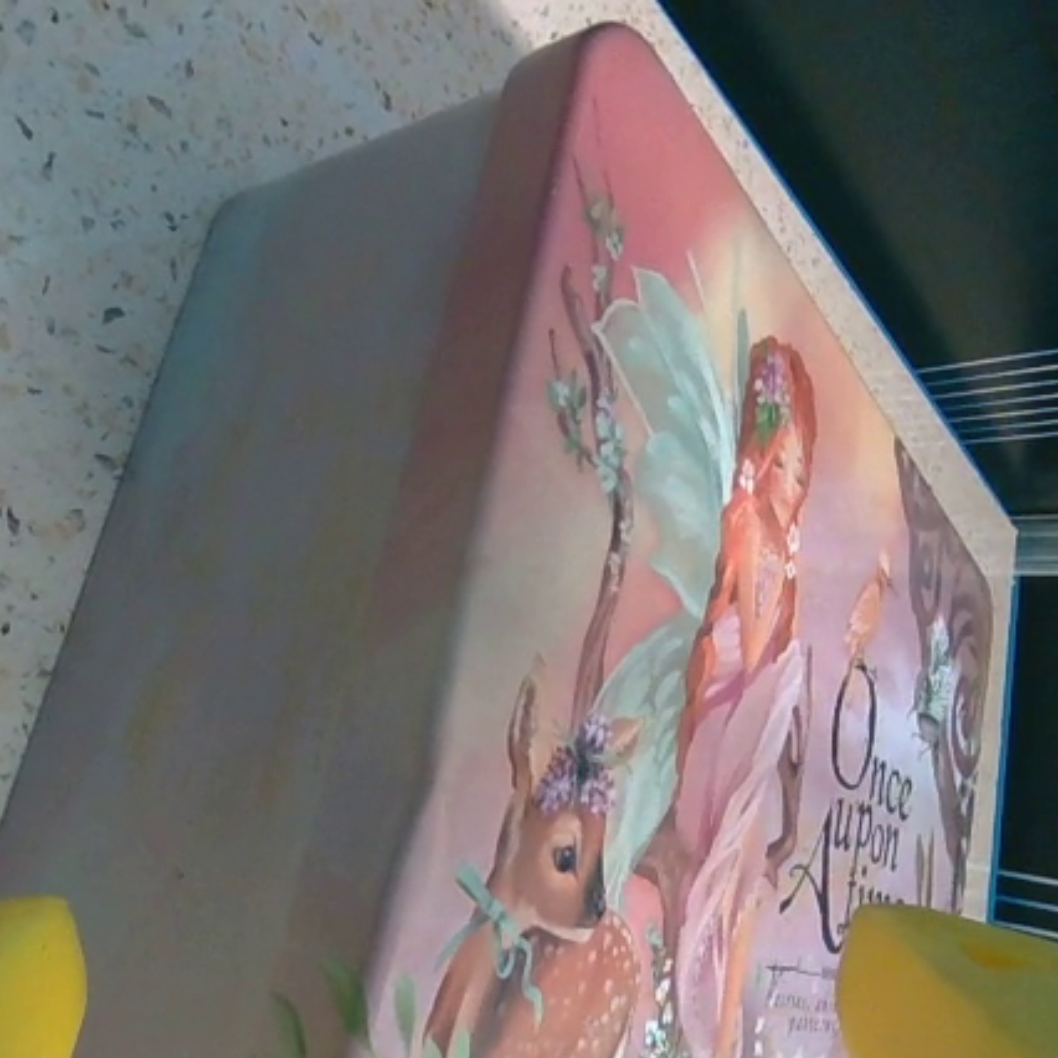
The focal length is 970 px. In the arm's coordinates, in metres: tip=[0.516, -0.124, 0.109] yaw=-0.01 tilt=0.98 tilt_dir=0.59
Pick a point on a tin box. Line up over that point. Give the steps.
Tin box: pixel (644, 746)
Where the gripper would land: (329, 912)
Error right in the image ≈ 0.052 m
Error up in the image ≈ 0.014 m
Image right, in the arm's axes = (cos(yaw), sin(yaw)) = (cos(-0.01), sin(-0.01)) = (1.000, -0.010)
Image up, in the arm's axes = (-sin(yaw), cos(yaw)) = (0.010, 1.000)
Move = error right × image right + error up × image up = 0.052 × (1.000, -0.010) + 0.014 × (0.010, 1.000) = (0.052, 0.013) m
New position = tip + move = (0.516, -0.124) + (0.052, 0.013) = (0.568, -0.111) m
Length of the move = √(0.052² + 0.013²) = 0.054 m
Lined up before the move (within 0.02 m)? 0.054 ≥ 0.02, so no
